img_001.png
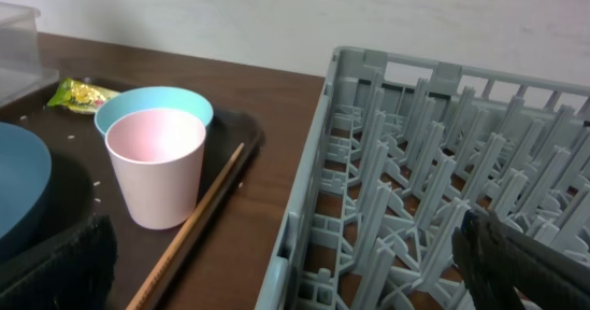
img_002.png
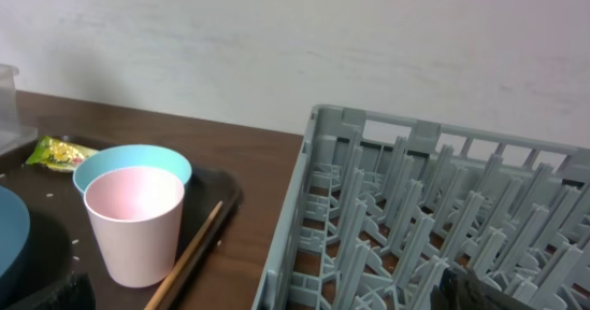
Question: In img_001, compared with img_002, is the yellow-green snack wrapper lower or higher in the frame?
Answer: higher

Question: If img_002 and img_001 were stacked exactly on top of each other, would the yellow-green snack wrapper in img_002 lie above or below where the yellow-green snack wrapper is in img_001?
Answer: below

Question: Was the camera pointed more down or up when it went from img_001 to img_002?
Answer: up

